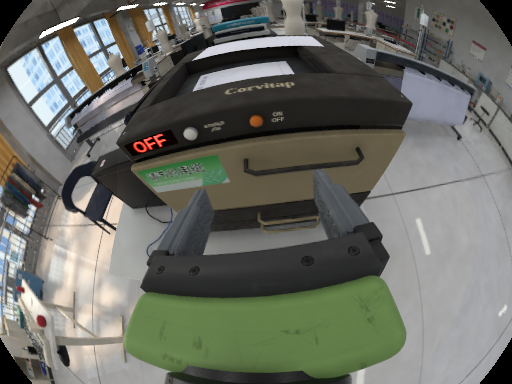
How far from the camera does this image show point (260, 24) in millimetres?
851

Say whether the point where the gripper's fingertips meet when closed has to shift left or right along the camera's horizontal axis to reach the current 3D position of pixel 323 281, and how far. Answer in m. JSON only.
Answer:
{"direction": "right", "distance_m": 0.018}

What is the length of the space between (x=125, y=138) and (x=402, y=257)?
5.682 ft

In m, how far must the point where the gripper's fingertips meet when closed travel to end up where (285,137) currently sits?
0.144

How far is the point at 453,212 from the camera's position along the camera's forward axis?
1.047 meters

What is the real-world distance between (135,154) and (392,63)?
7.412 feet

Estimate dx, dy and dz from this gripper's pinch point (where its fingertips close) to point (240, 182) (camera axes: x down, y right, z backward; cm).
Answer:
(-2.0, -3.4, -19.5)

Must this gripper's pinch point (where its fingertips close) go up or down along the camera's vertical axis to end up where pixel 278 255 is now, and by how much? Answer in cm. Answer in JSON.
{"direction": "down", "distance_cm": 2.2}

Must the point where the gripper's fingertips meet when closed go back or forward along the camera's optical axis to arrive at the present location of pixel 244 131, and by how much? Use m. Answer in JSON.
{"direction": "forward", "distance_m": 0.110}

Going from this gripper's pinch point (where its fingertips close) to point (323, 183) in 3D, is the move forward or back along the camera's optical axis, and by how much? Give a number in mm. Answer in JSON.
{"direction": "back", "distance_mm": 34}

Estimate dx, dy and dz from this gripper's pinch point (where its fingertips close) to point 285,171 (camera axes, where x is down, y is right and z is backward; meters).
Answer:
(-0.033, 0.042, -0.115)

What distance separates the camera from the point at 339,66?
0.912ft

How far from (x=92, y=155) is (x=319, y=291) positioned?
4472 mm

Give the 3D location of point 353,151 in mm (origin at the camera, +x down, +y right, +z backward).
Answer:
(-73, 176, -282)

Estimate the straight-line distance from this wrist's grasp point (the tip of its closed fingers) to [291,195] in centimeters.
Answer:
26.2

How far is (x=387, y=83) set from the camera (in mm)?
233

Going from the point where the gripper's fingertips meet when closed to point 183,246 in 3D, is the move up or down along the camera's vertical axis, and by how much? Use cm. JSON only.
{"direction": "down", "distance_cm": 3.1}

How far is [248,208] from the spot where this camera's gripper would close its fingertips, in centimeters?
29.8

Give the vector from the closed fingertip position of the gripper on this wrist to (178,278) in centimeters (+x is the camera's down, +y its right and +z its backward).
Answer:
(3.3, -3.4, 9.4)

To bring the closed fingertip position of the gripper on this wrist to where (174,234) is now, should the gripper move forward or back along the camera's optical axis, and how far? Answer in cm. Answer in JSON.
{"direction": "back", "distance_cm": 5.3}
